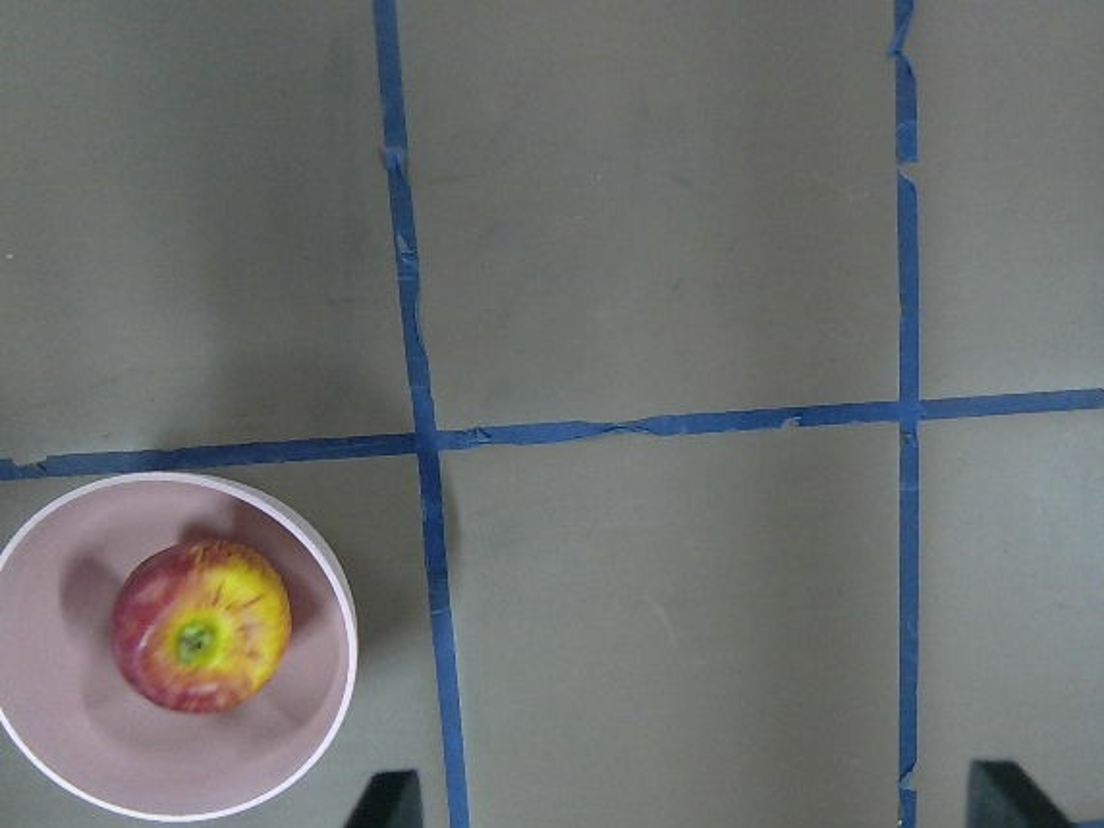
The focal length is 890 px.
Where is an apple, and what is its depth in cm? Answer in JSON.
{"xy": [203, 612], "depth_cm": 37.8}
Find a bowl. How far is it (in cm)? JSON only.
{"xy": [143, 761], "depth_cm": 39.5}
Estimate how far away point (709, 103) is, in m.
0.41
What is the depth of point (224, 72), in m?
0.39
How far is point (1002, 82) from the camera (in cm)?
41.7
